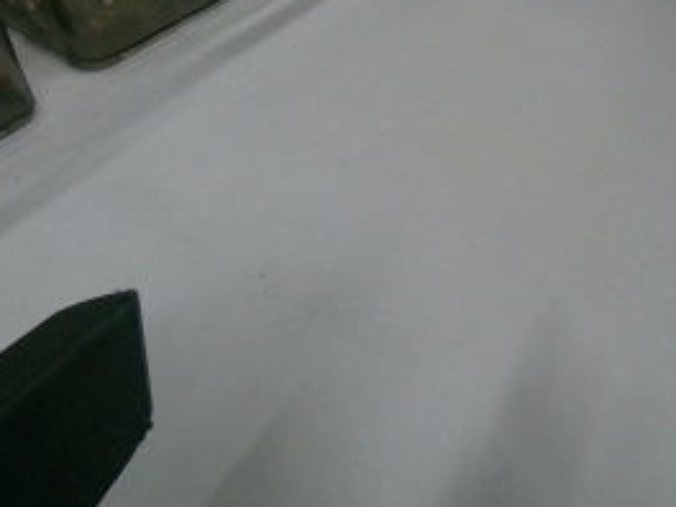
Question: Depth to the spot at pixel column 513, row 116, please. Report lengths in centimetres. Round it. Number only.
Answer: 21

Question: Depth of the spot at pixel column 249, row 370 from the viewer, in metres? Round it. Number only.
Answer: 0.14

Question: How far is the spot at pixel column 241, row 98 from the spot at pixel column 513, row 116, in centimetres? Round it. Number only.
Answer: 10

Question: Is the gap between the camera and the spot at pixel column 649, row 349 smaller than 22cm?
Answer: Yes

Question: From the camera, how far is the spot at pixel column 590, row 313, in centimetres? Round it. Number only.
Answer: 15

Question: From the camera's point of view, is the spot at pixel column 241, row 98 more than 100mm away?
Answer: Yes

